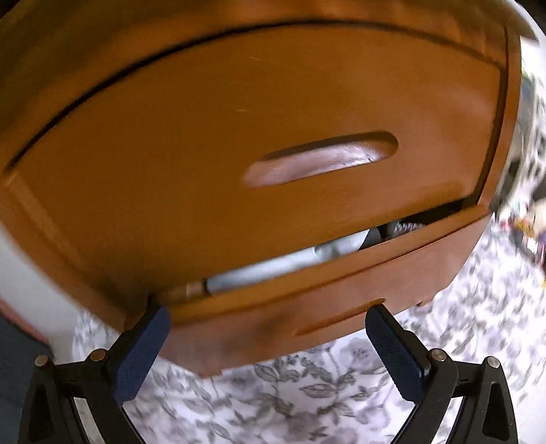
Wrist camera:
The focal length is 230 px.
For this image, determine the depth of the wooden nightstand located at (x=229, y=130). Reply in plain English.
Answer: I'd say 10.3 cm.
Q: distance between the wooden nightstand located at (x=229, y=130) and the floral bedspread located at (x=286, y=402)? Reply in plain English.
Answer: About 38.9 cm apart.
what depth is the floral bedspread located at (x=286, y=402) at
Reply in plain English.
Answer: It's 29.4 cm away.
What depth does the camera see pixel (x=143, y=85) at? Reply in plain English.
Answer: About 7.5 cm from the camera.
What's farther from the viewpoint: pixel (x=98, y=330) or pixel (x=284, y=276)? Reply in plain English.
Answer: Probably pixel (x=98, y=330).
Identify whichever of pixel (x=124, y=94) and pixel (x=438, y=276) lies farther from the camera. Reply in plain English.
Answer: The more distant is pixel (x=438, y=276).
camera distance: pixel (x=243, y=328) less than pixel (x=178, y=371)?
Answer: Yes.
